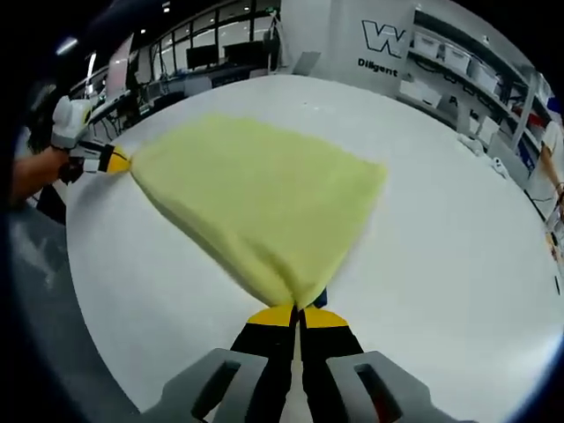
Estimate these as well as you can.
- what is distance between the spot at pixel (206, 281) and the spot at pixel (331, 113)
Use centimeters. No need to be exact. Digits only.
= 42
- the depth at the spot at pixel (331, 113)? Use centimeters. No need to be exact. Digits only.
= 38
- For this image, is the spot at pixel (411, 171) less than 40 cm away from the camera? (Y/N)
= Y.
